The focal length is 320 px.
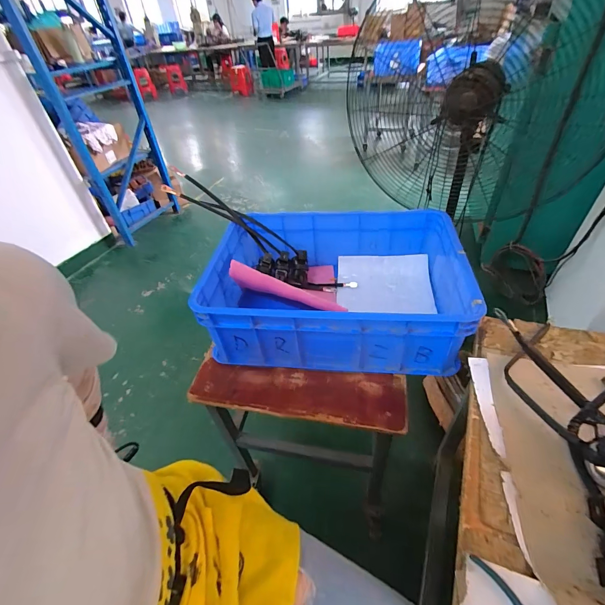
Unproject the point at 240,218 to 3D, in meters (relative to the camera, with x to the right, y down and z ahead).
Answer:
(-0.188, -0.258, 0.977)

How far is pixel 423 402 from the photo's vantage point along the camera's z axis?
4.665ft

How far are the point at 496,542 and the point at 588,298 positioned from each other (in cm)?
136.0

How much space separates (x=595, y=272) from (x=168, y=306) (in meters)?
2.276

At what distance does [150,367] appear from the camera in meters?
1.729

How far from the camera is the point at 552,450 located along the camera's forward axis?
52.6cm

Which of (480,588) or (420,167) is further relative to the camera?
(420,167)

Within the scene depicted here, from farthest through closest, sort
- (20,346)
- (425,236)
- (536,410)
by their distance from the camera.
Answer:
(425,236) > (536,410) > (20,346)

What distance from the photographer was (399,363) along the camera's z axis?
749 millimetres

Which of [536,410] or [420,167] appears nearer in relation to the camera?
[536,410]

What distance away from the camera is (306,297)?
2.377 feet

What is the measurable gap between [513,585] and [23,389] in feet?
1.808

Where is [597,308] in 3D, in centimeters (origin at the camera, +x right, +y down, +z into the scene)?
(121.4, 2.5, 132.8)

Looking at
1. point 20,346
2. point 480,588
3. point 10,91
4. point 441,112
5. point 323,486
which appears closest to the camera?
point 20,346

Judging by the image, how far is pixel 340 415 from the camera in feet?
2.318

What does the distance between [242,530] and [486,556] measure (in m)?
0.329

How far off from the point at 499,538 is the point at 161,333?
6.183 ft

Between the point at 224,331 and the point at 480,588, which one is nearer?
the point at 480,588

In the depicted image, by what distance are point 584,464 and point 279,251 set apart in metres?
0.821

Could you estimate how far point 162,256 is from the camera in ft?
8.447

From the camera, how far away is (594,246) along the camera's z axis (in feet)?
4.253

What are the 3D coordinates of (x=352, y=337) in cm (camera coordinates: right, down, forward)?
(10.8, 7.5, 69.0)

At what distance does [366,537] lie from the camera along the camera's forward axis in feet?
3.431
